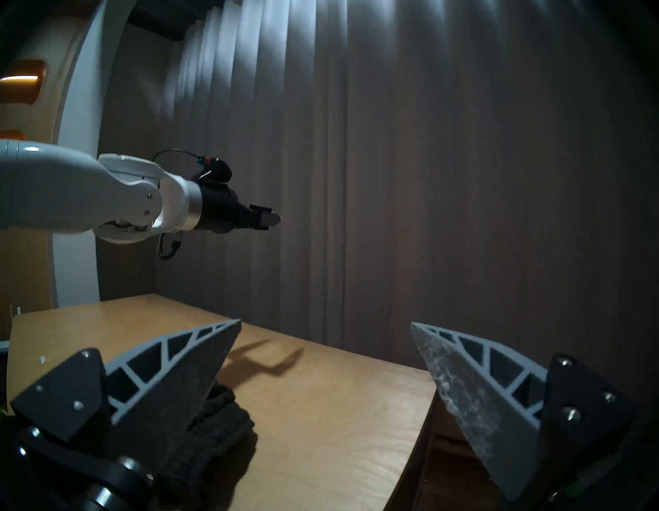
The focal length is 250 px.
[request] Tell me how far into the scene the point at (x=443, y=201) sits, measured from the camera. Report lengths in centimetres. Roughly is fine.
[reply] 90
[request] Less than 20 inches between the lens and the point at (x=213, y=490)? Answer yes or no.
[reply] Yes.
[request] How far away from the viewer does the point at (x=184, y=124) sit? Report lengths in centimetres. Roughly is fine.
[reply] 171
